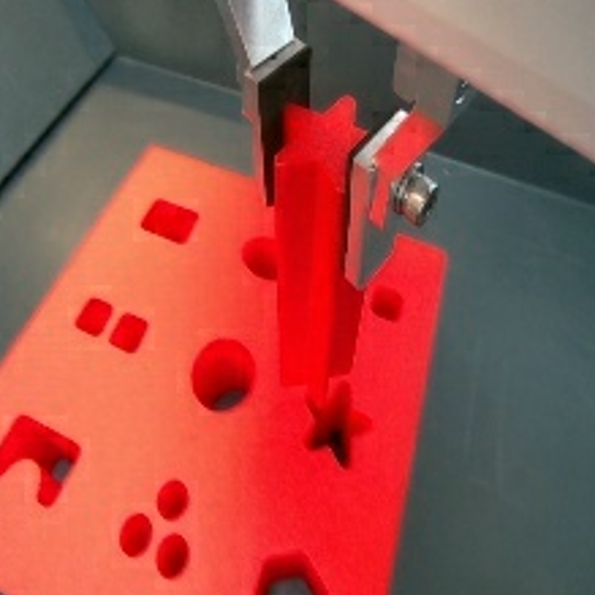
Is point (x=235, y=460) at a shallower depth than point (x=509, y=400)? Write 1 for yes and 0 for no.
1
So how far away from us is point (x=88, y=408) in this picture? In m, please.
About 0.229 metres.
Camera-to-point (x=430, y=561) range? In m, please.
About 0.243 metres.
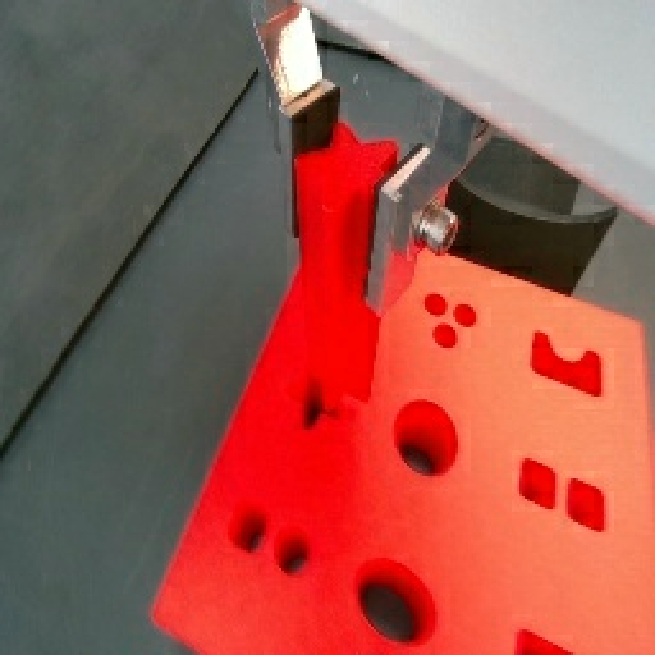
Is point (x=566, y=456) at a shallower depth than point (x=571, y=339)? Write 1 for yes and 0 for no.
1
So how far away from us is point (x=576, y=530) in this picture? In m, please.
About 0.205 metres.
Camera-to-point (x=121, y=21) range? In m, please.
About 0.363 metres.
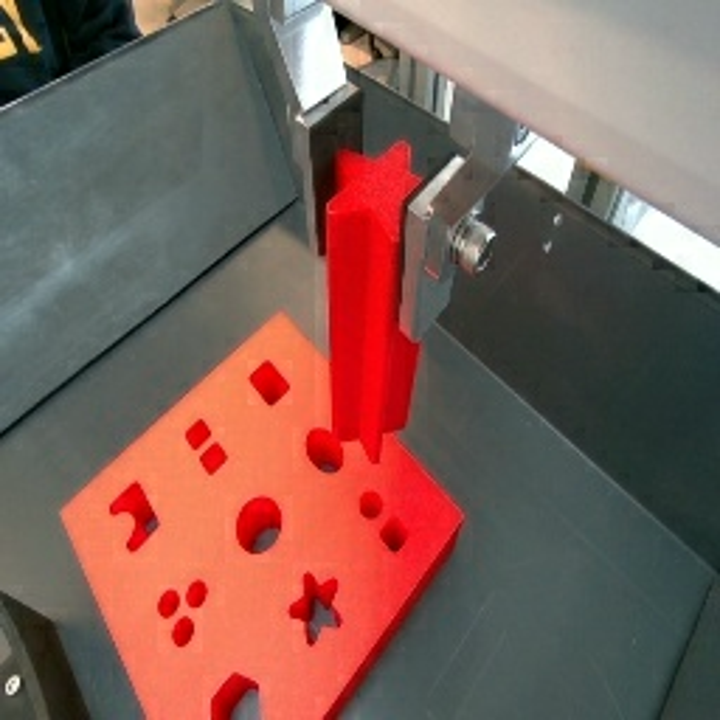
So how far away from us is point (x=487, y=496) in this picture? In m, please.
About 0.396 metres.
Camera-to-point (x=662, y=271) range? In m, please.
About 0.288 metres.
